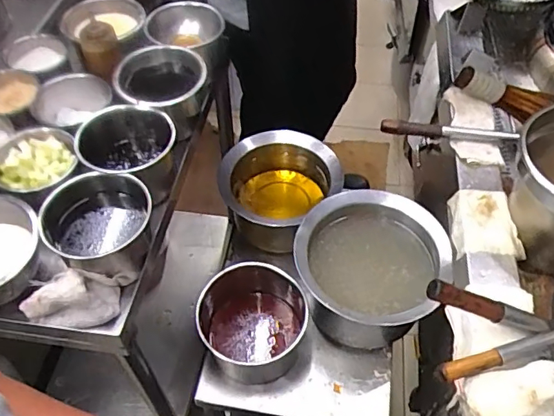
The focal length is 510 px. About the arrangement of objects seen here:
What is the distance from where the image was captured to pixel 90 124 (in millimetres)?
882

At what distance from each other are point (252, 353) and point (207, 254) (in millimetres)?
572

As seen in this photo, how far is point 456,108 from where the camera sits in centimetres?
104.5

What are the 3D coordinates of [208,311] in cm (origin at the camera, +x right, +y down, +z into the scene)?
(-14.4, 21.6, 106.5)

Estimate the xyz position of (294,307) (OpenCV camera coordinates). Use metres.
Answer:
(0.036, 0.201, 1.033)

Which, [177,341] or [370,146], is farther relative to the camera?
[370,146]

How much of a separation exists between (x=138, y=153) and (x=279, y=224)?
30.7 centimetres

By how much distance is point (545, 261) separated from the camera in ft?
2.81

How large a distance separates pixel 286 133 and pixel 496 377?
0.68 metres

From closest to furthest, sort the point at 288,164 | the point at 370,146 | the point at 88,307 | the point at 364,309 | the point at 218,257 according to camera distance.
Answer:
the point at 88,307
the point at 364,309
the point at 288,164
the point at 218,257
the point at 370,146

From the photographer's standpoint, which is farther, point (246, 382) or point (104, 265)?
point (246, 382)

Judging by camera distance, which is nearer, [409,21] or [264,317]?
[264,317]

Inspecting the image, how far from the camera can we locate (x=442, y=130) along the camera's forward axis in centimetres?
98.6

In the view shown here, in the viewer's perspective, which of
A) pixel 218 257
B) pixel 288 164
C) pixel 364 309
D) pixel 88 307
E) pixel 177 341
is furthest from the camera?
pixel 218 257

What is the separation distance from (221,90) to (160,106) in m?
0.26

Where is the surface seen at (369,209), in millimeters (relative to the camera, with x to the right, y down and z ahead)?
(184, 3, 1017)

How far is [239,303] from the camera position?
1070mm

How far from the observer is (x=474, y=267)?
2.677 feet

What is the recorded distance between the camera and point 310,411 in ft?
3.13

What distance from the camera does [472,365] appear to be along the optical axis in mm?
666

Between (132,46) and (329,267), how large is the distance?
56.2 cm

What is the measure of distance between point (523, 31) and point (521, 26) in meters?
0.02

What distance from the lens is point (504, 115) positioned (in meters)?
1.08
